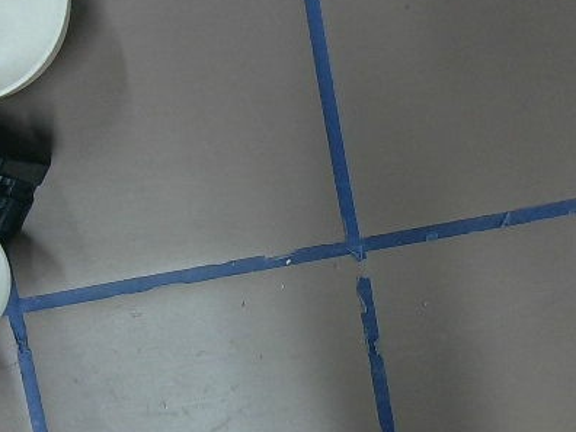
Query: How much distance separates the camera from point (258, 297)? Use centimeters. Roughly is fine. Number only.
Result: 46
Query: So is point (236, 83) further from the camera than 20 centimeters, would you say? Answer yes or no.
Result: Yes
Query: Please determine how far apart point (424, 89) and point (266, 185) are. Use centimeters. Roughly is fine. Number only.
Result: 12
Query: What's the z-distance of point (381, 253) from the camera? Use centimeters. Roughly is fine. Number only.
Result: 46
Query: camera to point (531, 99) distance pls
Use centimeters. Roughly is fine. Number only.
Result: 46
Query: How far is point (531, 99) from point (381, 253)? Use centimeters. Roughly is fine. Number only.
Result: 15
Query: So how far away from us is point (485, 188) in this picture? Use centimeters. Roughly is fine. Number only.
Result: 47
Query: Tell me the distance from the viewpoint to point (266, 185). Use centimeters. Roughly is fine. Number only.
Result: 46
